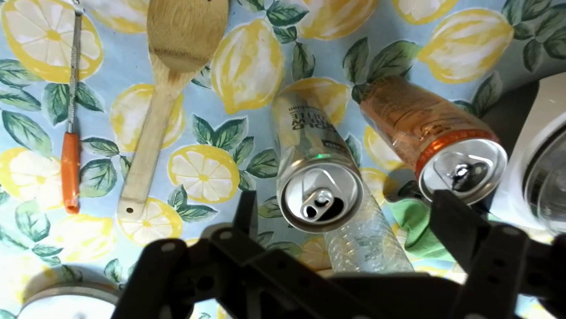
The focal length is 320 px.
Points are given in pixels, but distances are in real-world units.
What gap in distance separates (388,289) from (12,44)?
36.4 cm

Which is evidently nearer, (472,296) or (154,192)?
(472,296)

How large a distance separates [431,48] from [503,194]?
0.177m

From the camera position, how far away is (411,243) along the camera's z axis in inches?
15.91

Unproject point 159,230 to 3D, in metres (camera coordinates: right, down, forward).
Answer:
(-0.154, 0.083, 0.396)

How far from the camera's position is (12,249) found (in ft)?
1.296

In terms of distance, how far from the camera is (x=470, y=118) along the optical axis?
0.216 m

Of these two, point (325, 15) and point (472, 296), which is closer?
point (472, 296)

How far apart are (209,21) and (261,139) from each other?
0.124 metres

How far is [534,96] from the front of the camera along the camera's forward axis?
32.3cm

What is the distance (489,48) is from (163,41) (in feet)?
1.023

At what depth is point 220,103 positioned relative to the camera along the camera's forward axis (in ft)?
1.066

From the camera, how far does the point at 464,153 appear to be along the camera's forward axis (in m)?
0.203

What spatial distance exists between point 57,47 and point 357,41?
27.4cm

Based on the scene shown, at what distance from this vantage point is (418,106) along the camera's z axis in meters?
0.244

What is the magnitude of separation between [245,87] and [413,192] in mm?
238

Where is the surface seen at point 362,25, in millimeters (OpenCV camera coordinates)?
(72, -127, 301)

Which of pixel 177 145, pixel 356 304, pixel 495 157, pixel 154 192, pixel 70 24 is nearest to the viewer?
pixel 356 304

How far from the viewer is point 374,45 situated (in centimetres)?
31.1

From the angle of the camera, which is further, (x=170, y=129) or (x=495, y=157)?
(x=170, y=129)

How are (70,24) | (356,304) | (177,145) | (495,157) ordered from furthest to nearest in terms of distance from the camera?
(177,145) > (70,24) > (495,157) > (356,304)

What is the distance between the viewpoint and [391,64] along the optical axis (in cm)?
32.1

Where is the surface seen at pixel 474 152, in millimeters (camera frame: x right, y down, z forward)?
(117, -6, 201)
